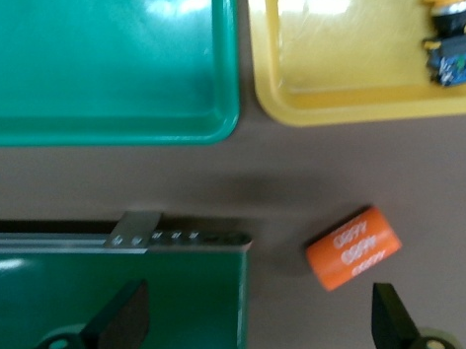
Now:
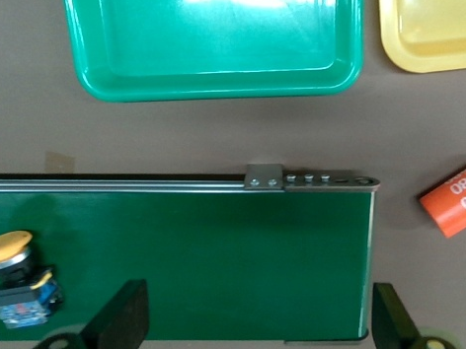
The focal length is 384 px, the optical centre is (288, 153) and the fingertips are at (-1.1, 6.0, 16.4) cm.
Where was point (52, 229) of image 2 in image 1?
out of view
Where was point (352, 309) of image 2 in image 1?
out of view
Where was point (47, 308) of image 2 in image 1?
out of view
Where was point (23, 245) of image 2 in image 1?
out of view
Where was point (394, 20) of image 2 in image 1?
[271, 71]
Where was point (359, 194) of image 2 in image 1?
[228, 254]
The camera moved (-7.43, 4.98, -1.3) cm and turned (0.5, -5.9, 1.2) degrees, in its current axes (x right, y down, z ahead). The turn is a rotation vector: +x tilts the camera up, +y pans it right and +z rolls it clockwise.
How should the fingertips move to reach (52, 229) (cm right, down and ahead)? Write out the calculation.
In image 1: out of view, so can't triangulate
Depth ~ 32.7 cm
Right of the camera ~ -20.4 cm
Down from the camera ~ 6.6 cm
Offset = (right, down, depth) - fingertips = (-20.4, 6.6, 32.7) - (-1.1, 6.0, 16.4) = (-19.3, 0.6, 16.3) cm
Between the fingers? no
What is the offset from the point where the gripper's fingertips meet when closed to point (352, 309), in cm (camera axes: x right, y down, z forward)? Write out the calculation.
In image 1: out of view, so can't triangulate
Depth ~ 35.1 cm
Right of the camera = (x - centre x) * depth / focal length = (352 - 288) * 35.1 / 384 = 5.9 cm
Down from the camera = (y - centre y) * depth / focal length = (309 - 153) * 35.1 / 384 = 14.3 cm
Offset = (right, down, depth) - fingertips = (5.9, 14.3, 35.1) - (-1.1, 6.0, 16.4) = (7.0, 8.3, 18.7) cm
Between the fingers? no
